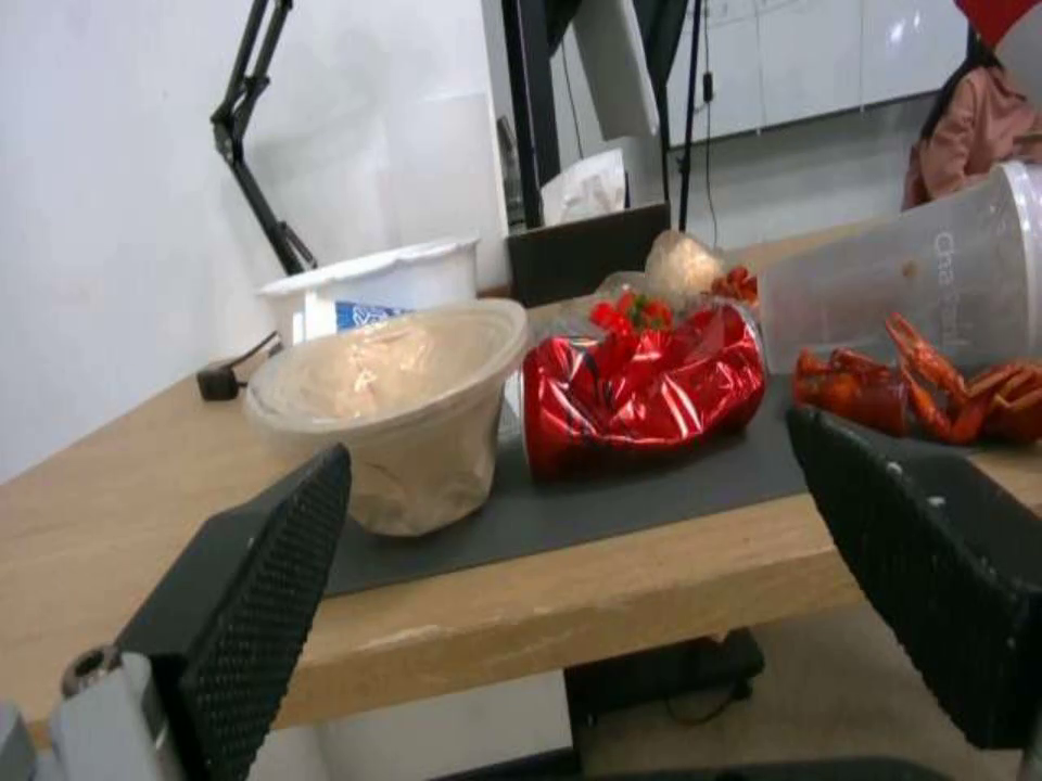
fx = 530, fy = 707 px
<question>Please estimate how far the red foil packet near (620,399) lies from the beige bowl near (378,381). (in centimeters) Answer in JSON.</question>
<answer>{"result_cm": 16.2}</answer>
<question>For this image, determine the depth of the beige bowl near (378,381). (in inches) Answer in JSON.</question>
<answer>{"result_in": 13.7}</answer>
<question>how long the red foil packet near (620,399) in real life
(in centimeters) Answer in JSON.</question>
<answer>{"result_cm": 12.3}</answer>
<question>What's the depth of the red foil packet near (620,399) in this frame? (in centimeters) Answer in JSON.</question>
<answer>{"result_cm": 28.0}</answer>
